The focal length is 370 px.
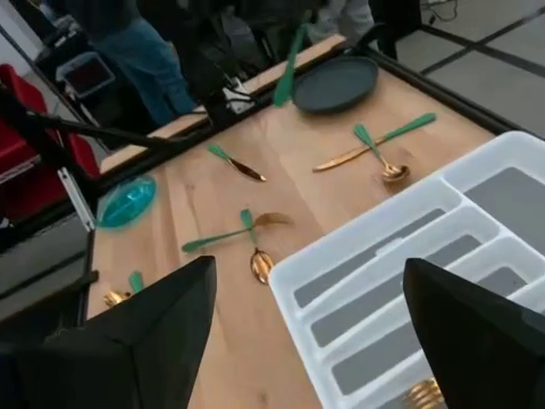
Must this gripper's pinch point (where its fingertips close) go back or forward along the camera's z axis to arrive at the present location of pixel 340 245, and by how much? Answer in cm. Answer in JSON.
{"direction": "forward", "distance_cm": 37.6}

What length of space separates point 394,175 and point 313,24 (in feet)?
0.922

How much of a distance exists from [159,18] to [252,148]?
297 mm

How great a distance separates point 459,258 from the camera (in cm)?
42.9

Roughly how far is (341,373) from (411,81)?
1.864 ft

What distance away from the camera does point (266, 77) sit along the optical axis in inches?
37.64

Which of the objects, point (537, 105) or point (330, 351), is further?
point (537, 105)

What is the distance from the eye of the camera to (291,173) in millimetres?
676

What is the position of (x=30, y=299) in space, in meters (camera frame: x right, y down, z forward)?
(-1.403, 0.549, 2.126)

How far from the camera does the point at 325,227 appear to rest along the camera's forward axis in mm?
556

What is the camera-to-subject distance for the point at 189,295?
0.262ft

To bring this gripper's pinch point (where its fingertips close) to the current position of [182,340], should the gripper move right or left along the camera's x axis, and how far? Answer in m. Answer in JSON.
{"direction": "left", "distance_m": 0.031}

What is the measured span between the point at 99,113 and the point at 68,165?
6.785 ft

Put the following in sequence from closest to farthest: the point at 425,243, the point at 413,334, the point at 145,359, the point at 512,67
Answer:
the point at 145,359 → the point at 413,334 → the point at 425,243 → the point at 512,67

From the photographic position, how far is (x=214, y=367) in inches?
18.45

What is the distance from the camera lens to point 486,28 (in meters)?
2.292

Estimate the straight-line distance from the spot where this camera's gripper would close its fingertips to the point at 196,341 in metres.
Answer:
0.039

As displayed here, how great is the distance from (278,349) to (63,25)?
9.022 ft

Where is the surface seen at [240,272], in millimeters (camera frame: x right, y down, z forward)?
(-49, 103, 560)

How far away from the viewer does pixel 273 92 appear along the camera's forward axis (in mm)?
875

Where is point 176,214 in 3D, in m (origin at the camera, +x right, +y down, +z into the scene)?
(-0.188, 0.019, 0.722)

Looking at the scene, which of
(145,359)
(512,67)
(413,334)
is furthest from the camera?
(512,67)

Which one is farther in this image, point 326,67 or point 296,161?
point 326,67

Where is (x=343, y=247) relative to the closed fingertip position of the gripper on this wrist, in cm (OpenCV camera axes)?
(8.2, 3.8, 37.8)

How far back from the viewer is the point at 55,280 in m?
2.162

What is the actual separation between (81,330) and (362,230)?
449mm
